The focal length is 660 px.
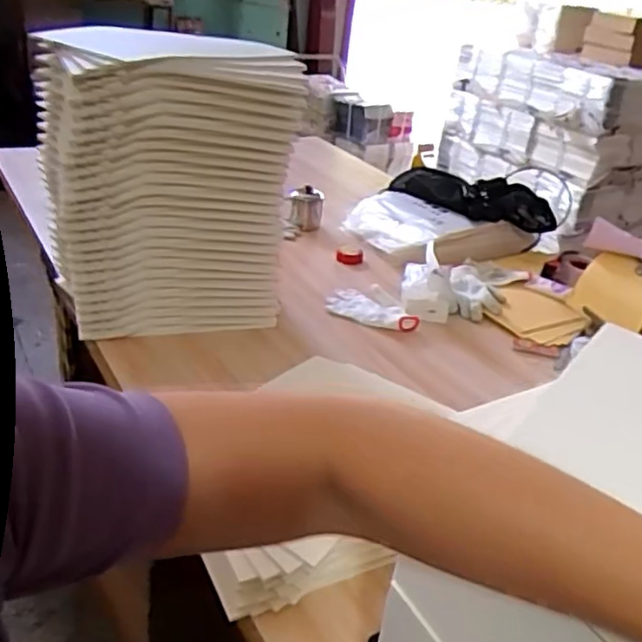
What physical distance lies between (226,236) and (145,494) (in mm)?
888

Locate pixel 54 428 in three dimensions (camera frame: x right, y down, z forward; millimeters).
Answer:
(-109, 44, 268)

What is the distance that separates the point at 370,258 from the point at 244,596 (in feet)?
3.18

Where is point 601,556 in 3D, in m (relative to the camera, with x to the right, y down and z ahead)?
(0.121, 0.101, 0.283)

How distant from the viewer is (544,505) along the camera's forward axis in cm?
29.5

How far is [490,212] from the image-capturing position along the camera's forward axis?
5.281ft

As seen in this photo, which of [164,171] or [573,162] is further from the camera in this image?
[573,162]

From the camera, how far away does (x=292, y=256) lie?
5.037 feet

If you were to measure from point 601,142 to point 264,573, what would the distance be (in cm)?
248.0

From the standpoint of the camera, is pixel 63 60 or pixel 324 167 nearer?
pixel 63 60

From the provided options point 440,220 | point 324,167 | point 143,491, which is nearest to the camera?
point 143,491

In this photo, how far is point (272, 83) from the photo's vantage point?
1.01 m

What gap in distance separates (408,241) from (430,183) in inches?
9.40

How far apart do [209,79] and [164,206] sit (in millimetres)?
218

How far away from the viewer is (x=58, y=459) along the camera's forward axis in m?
0.27

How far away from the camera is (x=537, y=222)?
1.58m

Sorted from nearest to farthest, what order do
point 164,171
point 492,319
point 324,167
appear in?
point 164,171, point 492,319, point 324,167

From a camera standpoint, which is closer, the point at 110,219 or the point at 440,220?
the point at 110,219

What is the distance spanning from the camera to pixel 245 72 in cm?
98.7

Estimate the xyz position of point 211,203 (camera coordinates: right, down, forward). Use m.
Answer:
(-0.183, -0.196, 1.095)

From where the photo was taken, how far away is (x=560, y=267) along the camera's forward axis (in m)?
1.46

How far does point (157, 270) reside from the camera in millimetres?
1134

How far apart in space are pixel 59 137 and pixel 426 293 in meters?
0.73
